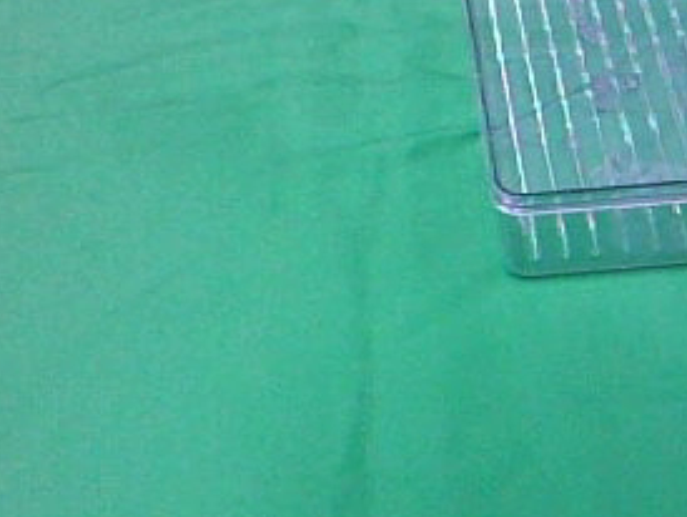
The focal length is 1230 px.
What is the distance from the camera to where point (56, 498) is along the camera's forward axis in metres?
0.405

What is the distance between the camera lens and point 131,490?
0.404 meters

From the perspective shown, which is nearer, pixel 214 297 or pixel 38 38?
pixel 214 297

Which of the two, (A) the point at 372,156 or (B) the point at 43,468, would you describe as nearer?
(B) the point at 43,468

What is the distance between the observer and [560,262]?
439mm

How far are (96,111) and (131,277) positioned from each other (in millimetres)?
90

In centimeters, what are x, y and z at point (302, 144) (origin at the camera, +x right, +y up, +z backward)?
(-1.6, 4.5, -49.3)

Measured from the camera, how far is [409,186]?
1.554 ft

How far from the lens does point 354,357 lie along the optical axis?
1.403 ft

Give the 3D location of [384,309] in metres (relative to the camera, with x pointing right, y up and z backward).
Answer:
(0.015, -0.018, -0.438)

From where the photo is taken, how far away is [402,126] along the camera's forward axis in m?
0.494

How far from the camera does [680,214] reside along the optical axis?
424 millimetres

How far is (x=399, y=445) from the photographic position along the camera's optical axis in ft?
1.328

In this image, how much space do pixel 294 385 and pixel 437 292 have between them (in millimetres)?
62

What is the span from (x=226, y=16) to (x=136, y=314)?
0.161 m

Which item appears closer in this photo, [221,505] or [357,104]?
[221,505]

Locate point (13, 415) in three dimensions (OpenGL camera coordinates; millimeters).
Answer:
(-110, -53, -426)

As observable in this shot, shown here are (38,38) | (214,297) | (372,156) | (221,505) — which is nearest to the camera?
(221,505)

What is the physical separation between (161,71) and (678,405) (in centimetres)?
25.6

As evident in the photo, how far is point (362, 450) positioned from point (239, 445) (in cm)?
4.1

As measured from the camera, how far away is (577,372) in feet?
1.362

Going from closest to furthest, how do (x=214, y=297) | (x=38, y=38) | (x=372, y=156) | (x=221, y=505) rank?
(x=221, y=505) < (x=214, y=297) < (x=372, y=156) < (x=38, y=38)
